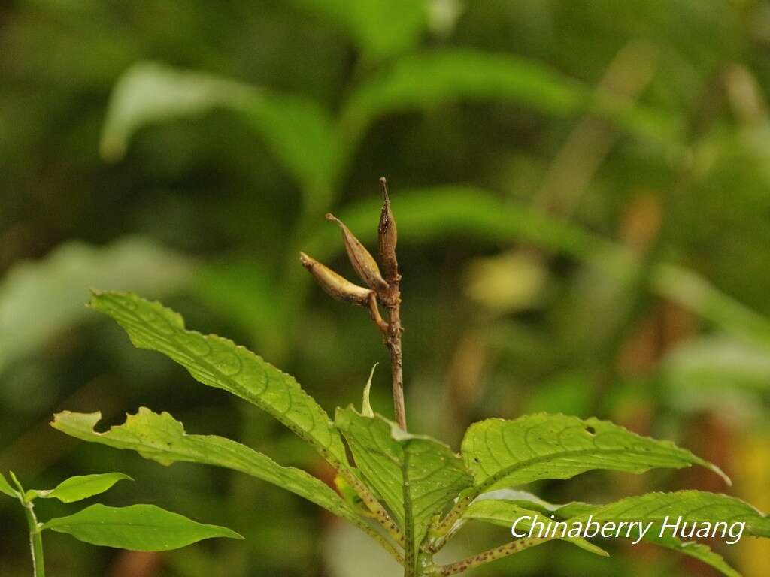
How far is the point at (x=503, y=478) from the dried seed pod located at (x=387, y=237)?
49 mm
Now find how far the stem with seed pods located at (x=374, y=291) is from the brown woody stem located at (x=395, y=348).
13 mm
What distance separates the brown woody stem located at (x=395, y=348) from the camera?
248 mm
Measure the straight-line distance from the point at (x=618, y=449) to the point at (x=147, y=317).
82 mm
